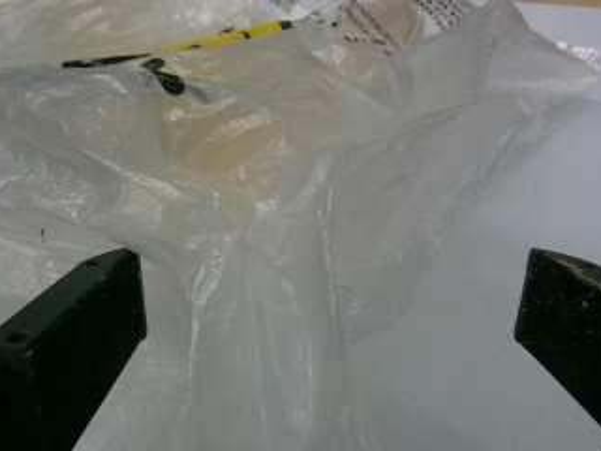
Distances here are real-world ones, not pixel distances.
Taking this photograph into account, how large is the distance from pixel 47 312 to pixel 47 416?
1.6 centimetres

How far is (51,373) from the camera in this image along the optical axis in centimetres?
6.2

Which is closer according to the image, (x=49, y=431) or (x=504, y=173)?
(x=49, y=431)

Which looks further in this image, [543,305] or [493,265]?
[493,265]

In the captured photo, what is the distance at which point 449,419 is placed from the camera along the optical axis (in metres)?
0.145

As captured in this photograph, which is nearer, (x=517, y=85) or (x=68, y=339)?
(x=68, y=339)

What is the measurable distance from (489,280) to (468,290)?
1.0 cm

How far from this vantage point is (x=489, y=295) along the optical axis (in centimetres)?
17.4

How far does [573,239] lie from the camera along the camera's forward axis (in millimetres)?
186

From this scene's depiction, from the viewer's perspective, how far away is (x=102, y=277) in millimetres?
77

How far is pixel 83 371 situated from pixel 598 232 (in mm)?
209

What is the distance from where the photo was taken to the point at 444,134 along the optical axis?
22.1 cm

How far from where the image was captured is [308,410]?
0.472 ft

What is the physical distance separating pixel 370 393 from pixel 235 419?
0.166 feet

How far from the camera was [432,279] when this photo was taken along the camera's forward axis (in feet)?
0.599

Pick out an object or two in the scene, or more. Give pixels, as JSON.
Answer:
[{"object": "bag", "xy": [267, 311]}]

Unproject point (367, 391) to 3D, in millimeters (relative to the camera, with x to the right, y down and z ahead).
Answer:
(25, 62, 154)

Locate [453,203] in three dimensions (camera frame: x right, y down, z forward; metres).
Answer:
(0.075, -0.011, 0.203)
